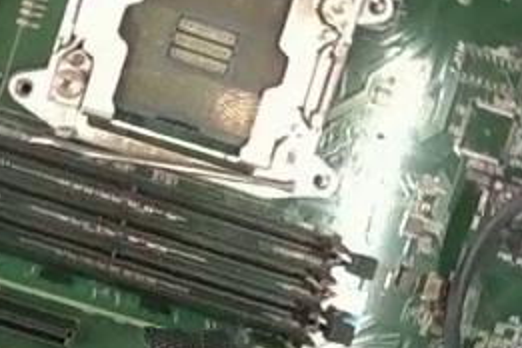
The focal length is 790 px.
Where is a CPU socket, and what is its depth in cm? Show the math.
Pixel: (207, 29)
Edges: (66, 8), (339, 77)
Apparent size = sqrt((339 - 66)**2 + (77 - 8)**2) = 282 px
True size ~ 8.4 cm
Depth = focal length * true size / apparent size = 790 * 8.4 / 282 = 23.5 cm
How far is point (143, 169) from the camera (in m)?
0.24
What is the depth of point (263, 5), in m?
0.24
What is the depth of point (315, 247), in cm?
23.7
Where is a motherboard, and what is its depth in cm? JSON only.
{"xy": [113, 23], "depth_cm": 22.9}
